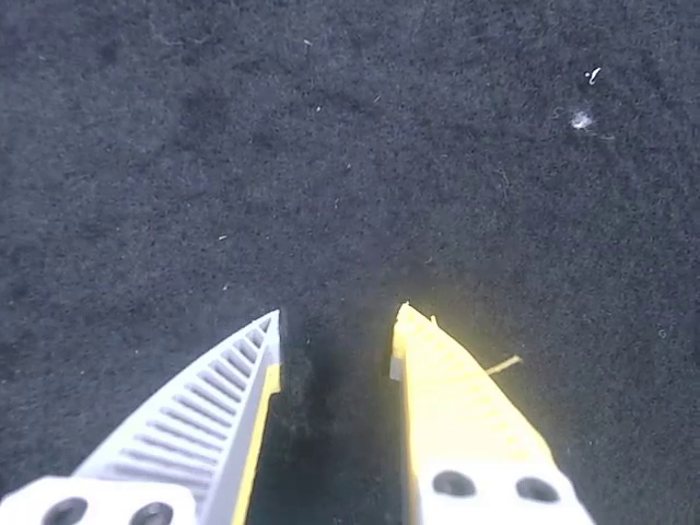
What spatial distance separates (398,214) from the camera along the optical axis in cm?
16.3

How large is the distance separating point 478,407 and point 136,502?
60 mm

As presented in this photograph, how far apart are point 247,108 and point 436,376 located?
3.83 inches

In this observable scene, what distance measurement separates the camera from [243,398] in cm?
9.8

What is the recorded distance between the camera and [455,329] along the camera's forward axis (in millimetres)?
169

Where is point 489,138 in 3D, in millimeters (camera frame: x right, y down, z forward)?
(49, -43, 173)

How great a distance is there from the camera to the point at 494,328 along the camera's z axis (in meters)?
0.17

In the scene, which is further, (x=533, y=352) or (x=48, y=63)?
(x=533, y=352)

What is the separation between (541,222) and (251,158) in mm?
105

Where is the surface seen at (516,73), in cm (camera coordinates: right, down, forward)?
(6.0, -6.7, 17.6)

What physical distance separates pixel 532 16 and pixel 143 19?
131 millimetres

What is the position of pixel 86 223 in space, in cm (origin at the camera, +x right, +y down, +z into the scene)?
(-7.2, -1.1, 13.7)

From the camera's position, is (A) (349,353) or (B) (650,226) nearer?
(A) (349,353)

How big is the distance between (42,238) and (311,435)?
0.313ft

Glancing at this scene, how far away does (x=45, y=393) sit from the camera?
0.439 feet

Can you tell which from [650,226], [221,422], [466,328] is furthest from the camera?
[650,226]

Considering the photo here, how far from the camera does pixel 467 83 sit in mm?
171

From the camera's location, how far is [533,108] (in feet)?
0.58

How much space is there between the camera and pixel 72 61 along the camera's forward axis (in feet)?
0.44

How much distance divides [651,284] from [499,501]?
15.5cm

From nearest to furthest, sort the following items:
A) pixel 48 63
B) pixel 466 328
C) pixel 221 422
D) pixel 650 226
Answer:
pixel 221 422, pixel 48 63, pixel 466 328, pixel 650 226

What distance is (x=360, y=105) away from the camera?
0.16 m
